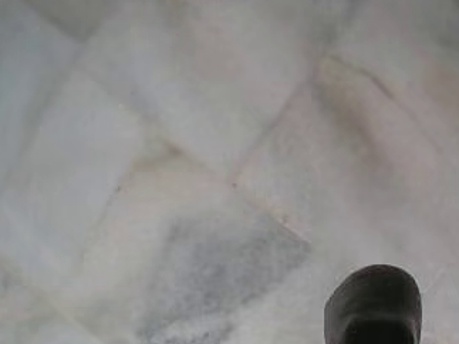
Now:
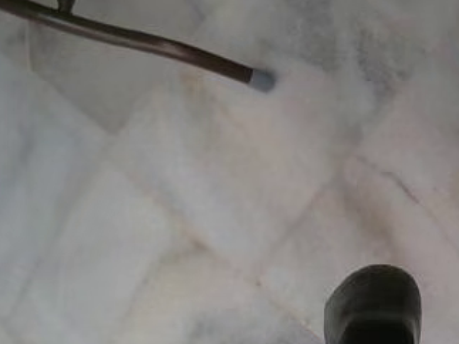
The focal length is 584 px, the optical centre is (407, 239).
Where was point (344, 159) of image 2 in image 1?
[319, 59]
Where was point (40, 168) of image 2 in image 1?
[7, 80]
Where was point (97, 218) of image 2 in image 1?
[68, 127]
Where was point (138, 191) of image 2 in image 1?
[110, 98]
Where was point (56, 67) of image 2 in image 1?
out of view
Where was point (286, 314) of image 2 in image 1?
[263, 214]
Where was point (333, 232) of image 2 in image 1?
[309, 130]
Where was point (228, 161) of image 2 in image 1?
[201, 64]
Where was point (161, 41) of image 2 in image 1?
out of view
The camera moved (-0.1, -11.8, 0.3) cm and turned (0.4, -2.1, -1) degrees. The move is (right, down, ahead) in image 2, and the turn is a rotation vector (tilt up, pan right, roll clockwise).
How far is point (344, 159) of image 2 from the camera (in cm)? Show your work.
Match in image 1: (319, 59)
Lens distortion: small
With the camera's turn undone = (319, 59) rotated by (-0.4, 2.1, 1) degrees = (344, 63)
Disparity in y = 63 − 159 = -96 px
Pixels from centre = 63 − 239 = -176 px
Depth = (focal length × move down − pixels from centre × move ahead) ÷ disparity = (584 × (-11.8) − (-176) × 0.3) ÷ (-96) = (-6891.2 − (-52.8)) ÷ (-96) = -6838.4 ÷ (-96) = 71.2 cm
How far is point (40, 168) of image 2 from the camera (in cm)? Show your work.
Match in image 1: (7, 80)
Lens distortion: small
With the camera's turn undone = (7, 80) rotated by (-0.4, 2.1, 1) degrees = (41, 81)
Disparity in y = 81 − 168 = -87 px
Pixels from centre = 81 − 239 = -158 px
Depth = (focal length × move down − pixels from centre × move ahead) ÷ disparity = (584 × (-11.8) − (-158) × 0.3) ÷ (-87) = (-6891.2 − (-47.4)) ÷ (-87) = -6843.8 ÷ (-87) = 78.7 cm
